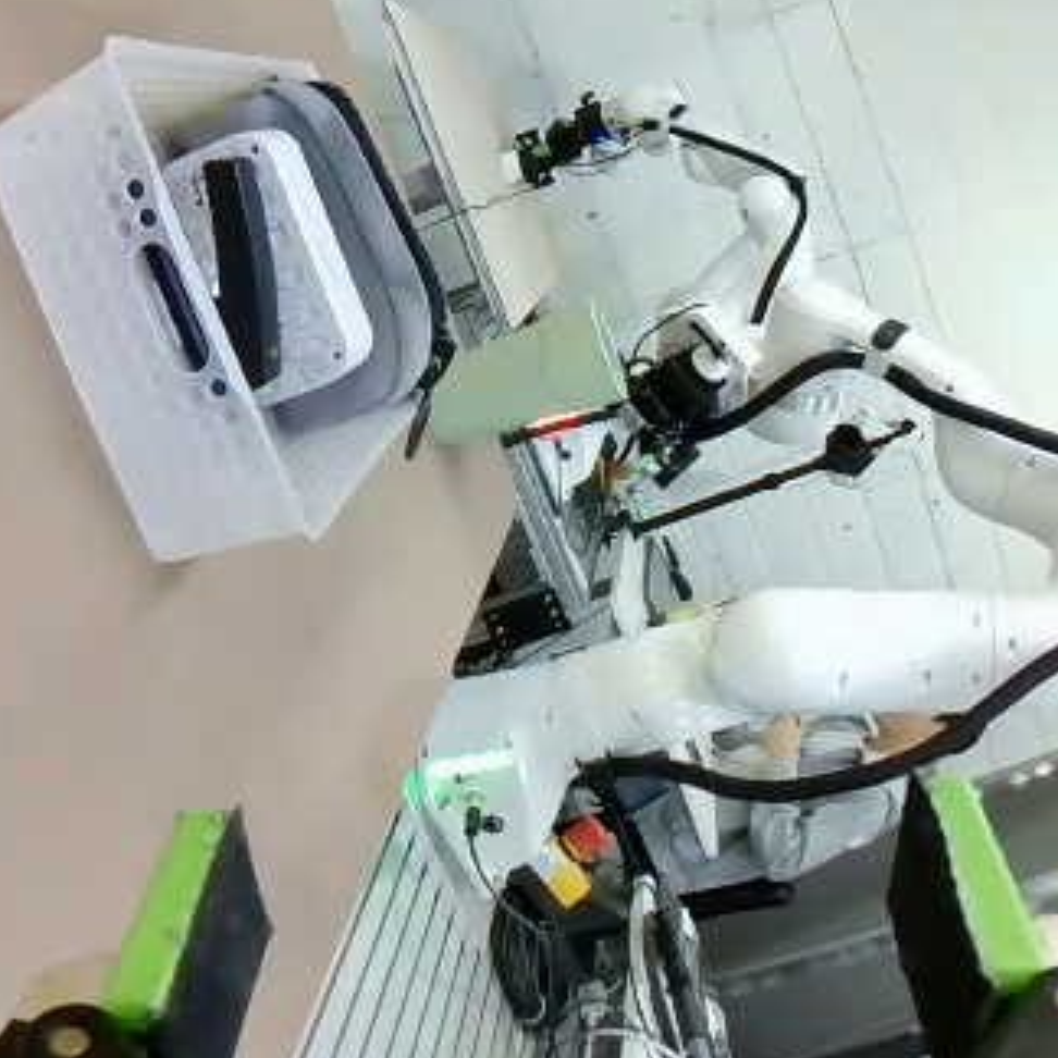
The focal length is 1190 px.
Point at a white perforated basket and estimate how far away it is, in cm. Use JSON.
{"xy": [213, 478], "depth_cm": 45.9}
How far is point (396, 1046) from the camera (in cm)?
82.8
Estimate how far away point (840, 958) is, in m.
3.560
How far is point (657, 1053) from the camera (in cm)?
110.3
